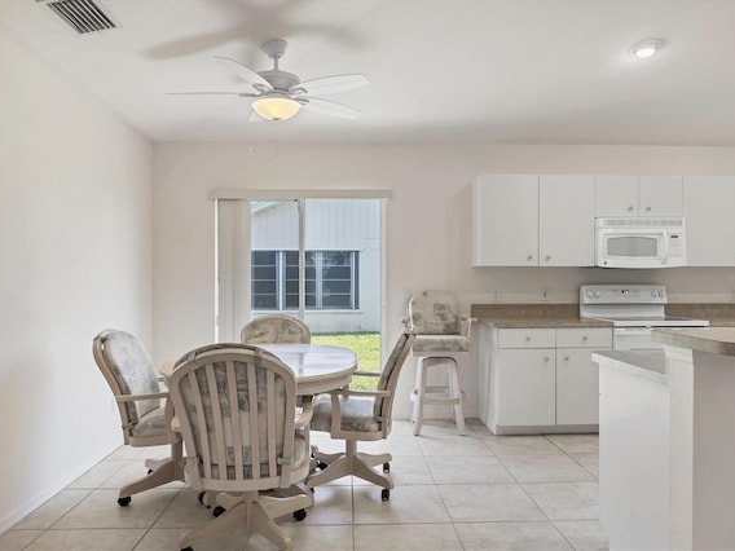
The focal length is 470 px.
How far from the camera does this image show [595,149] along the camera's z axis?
4251 millimetres

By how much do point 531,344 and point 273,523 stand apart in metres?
2.36

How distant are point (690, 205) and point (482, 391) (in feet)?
7.52

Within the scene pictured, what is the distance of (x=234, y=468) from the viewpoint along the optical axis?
1.93 m

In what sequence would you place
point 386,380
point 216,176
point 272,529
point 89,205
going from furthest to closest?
point 216,176, point 89,205, point 386,380, point 272,529

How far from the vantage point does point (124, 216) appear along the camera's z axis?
11.7 ft

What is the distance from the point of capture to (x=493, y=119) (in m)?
3.57

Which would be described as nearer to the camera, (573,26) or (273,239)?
(573,26)

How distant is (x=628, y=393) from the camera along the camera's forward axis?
1788 mm

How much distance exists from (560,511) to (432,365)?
4.77 feet

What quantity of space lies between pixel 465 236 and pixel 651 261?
1495 millimetres

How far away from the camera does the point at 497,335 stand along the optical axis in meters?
3.69

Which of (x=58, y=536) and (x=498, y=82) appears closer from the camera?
(x=58, y=536)

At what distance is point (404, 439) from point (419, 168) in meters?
2.28

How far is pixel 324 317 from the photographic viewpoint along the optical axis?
434 centimetres

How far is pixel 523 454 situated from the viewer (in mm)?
3289

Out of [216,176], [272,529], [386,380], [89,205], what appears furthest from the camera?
[216,176]

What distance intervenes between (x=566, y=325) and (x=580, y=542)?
1807 millimetres

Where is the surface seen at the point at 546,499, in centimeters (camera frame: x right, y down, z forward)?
(98, 123, 260)

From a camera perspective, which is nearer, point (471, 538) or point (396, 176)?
point (471, 538)

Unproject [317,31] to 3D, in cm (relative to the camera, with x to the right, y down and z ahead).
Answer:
(-24, -118, 228)

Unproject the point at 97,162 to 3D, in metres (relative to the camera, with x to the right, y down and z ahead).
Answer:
(-1.82, -0.77, 3.17)

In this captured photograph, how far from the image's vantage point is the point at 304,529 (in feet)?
7.43
